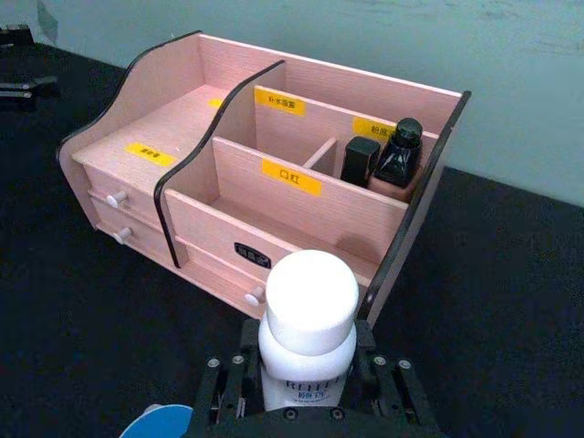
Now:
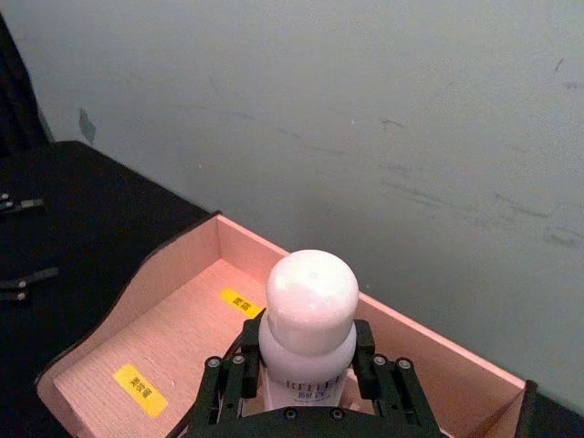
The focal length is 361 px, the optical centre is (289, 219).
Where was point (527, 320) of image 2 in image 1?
[472, 108]
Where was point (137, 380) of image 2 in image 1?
[146, 149]
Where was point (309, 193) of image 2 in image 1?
[280, 35]
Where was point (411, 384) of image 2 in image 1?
on the gripper
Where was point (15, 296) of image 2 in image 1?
[22, 94]
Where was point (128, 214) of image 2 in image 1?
[107, 93]
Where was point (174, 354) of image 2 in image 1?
[175, 135]
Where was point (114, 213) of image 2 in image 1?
[93, 92]
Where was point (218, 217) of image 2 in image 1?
[199, 35]
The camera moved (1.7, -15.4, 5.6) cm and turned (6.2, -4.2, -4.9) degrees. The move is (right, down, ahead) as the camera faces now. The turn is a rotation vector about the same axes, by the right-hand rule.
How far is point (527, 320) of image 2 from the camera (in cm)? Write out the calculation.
In image 1: (472, 108)
Lens distortion: small
Without the rotation = (472, 108) rotated by (-6.2, 4.2, 4.9) degrees = (509, 163)
Disparity in y = 163 − 320 = -157 px
Pixels from centre = 163 − 219 = -56 px
Depth = (focal length × move down − pixels from centre × move ahead) / disparity = (361 × (-15.4) − (-56) × 5.6) / (-157) = (-5559.4 − (-313.6)) / (-157) = -5245.8 / (-157) = 33.4 cm
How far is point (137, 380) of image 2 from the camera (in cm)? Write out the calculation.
In image 1: (146, 149)
Lens distortion: small
Without the rotation = (146, 149) rotated by (-6.2, 4.2, 4.9) degrees = (182, 180)
Disparity in y = 180 − 380 = -200 px
Pixels from centre = 180 − 219 = -39 px
Depth = (focal length × move down − pixels from centre × move ahead) / disparity = (361 × (-15.4) − (-39) × 5.6) / (-200) = (-5559.4 − (-218.4)) / (-200) = -5341 / (-200) = 26.7 cm
